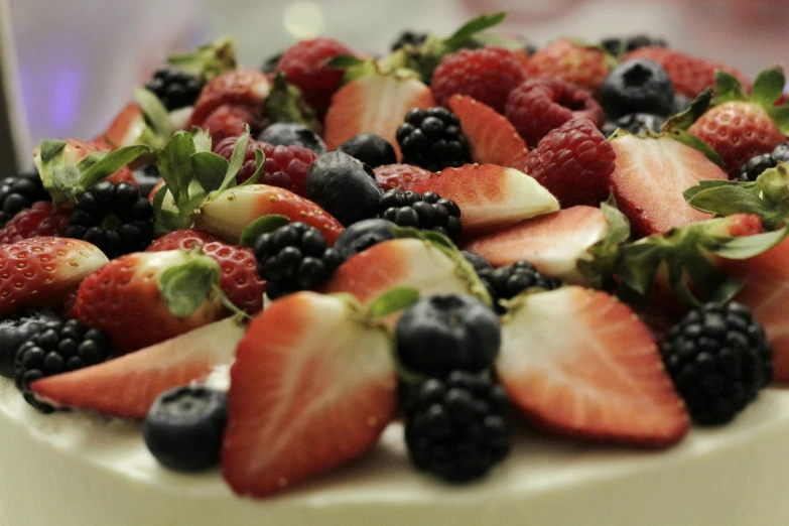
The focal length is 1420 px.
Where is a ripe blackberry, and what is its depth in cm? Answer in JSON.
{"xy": [717, 361], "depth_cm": 23.4}
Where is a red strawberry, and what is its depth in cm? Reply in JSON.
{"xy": [144, 373], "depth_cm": 24.5}
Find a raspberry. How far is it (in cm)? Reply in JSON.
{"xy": [274, 164], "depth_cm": 29.4}
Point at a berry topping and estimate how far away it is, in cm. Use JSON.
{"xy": [457, 426], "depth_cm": 22.1}
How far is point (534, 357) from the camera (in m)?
0.236
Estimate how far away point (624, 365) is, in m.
0.234
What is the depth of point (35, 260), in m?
0.272
